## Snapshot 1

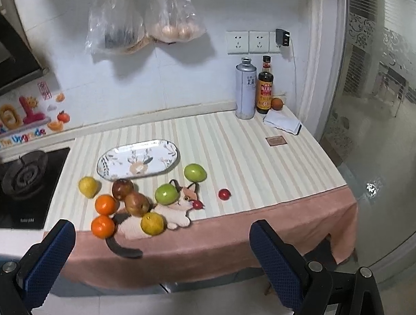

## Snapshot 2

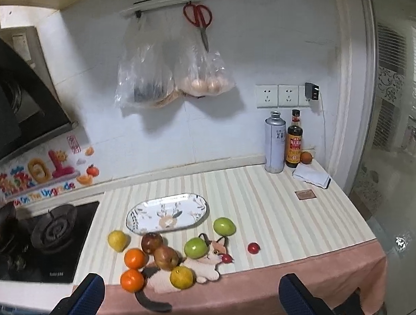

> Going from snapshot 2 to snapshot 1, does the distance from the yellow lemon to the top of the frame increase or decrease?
Decrease
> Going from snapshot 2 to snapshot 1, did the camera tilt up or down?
Down
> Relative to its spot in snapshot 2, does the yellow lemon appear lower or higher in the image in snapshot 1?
Higher
